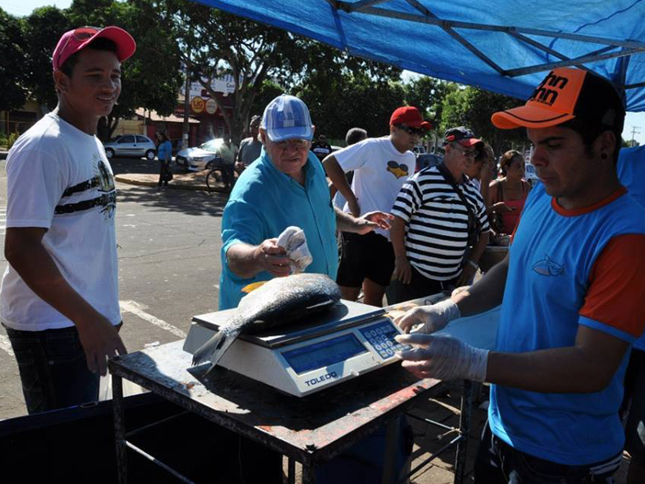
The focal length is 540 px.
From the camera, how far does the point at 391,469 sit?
86.6 inches

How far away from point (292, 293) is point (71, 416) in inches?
38.2

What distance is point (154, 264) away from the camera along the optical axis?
25.4 ft

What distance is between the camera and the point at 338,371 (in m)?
1.52

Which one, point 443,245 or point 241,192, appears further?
point 443,245

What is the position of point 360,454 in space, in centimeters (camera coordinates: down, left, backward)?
(92, -16, -234)

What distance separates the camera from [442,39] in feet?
13.1

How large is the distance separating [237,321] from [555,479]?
1047 millimetres

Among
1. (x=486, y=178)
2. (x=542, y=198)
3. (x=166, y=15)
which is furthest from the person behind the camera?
(x=166, y=15)

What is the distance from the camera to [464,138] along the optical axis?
3942 mm

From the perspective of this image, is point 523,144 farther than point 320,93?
Yes

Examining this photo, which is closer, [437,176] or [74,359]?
[74,359]

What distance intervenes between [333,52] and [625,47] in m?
15.5

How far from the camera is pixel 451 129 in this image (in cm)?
420

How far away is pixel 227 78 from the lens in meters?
43.4

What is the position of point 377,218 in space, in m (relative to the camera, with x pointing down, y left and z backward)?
(-0.14, -0.34, -3.32)

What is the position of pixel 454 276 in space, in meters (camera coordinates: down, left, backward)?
(0.26, -1.00, -4.12)

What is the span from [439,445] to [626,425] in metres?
1.24

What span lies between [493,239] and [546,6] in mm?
2448

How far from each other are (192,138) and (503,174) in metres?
48.7

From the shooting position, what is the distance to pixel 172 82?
20.7 meters

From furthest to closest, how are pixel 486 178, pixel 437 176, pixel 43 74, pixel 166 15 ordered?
pixel 43 74 → pixel 166 15 → pixel 486 178 → pixel 437 176

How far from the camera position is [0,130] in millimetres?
36319
